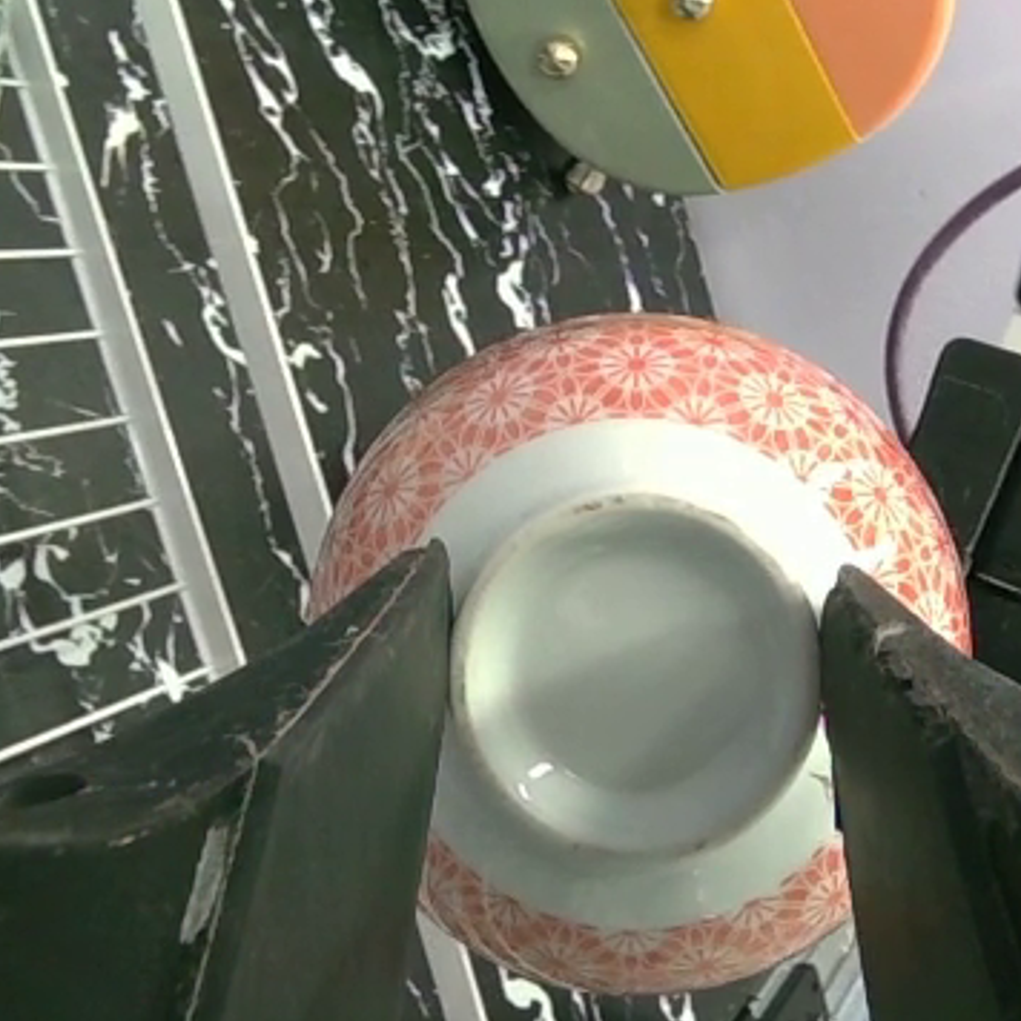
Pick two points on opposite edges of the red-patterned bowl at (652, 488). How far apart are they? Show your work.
Actual size ≈ 9.8 cm
Edges: (543, 331), (775, 960)
Size in pixels = √((775 - 543)² + (960 - 331)²) = 670 px
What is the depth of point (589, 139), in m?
0.617
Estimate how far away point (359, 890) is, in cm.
10.3
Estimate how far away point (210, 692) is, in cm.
9.6
